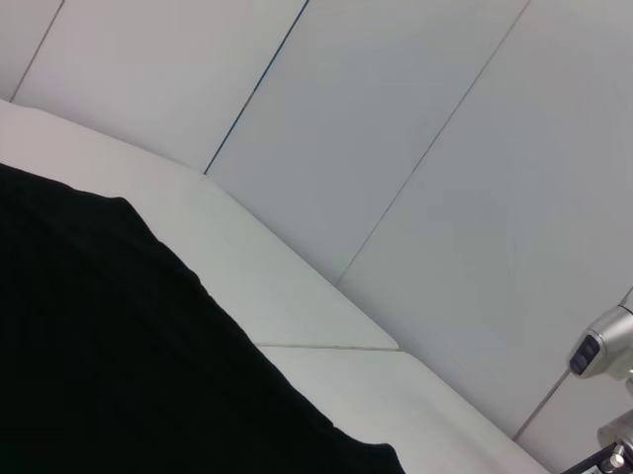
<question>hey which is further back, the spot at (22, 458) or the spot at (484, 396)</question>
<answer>spot at (484, 396)</answer>
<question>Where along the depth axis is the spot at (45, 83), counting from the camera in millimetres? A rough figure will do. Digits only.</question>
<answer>926</answer>
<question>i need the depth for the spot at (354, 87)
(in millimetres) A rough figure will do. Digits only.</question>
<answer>1071</answer>
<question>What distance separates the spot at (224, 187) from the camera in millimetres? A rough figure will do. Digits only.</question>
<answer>1195</answer>
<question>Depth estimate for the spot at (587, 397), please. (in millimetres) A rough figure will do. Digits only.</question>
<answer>850</answer>
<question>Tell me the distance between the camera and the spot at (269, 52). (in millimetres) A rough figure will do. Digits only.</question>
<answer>1135</answer>
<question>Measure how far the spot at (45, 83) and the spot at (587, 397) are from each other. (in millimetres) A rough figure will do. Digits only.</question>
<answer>916</answer>
